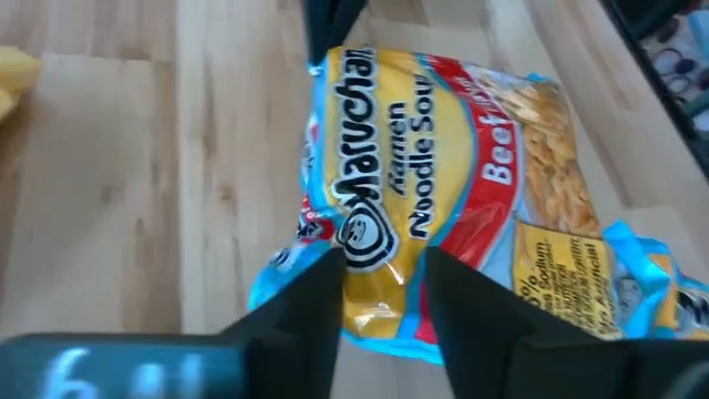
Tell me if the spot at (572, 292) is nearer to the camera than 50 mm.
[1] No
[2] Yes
[1]
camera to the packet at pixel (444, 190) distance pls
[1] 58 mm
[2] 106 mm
[2]
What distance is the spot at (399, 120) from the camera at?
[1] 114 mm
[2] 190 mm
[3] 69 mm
[1]
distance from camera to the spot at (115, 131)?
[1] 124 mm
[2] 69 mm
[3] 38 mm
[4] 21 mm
[1]
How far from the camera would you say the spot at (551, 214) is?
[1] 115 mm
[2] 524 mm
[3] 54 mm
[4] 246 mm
[1]
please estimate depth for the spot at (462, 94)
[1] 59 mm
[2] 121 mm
[2]
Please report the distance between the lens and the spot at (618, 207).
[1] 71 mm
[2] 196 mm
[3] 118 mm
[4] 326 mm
[2]
